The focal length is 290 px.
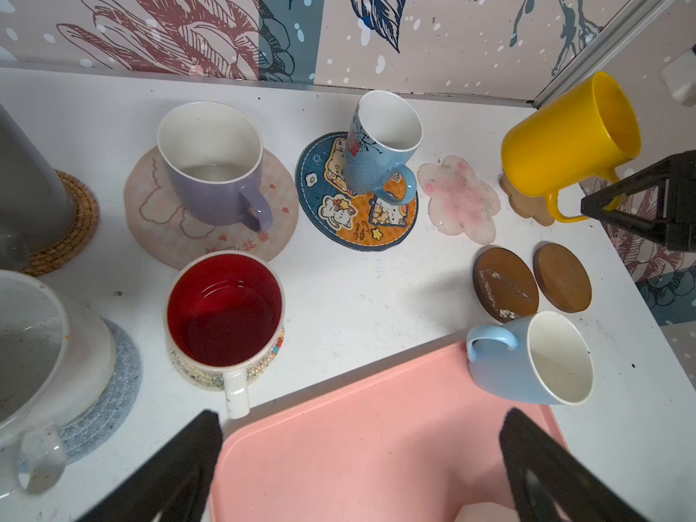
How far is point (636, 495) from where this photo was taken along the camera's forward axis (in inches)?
14.62

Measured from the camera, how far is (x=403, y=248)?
39.9 cm

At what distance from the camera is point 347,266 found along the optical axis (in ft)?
1.191

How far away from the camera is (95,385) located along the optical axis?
21.6 cm

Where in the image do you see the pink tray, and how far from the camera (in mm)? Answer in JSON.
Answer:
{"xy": [373, 479], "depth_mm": 287}

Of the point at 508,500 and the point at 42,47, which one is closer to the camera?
the point at 508,500

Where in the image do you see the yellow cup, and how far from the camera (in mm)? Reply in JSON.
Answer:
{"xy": [566, 135], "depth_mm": 253}

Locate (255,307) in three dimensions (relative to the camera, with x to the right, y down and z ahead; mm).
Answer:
(-92, 44, 301)

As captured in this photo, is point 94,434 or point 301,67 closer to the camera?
point 94,434

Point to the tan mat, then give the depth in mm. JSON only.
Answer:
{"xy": [526, 205], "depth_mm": 502}

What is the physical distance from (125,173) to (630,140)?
512mm

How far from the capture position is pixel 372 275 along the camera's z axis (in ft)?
1.212

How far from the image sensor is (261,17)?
38.5 cm

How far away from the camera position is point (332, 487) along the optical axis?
27.5 centimetres

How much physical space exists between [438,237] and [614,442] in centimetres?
35.3

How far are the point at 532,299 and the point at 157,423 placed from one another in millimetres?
470

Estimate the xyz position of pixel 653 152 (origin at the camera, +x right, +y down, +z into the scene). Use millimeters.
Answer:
(574, -192, 523)

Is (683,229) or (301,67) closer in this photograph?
(683,229)

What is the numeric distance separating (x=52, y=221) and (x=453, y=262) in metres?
0.435

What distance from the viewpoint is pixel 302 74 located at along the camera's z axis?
1.534ft
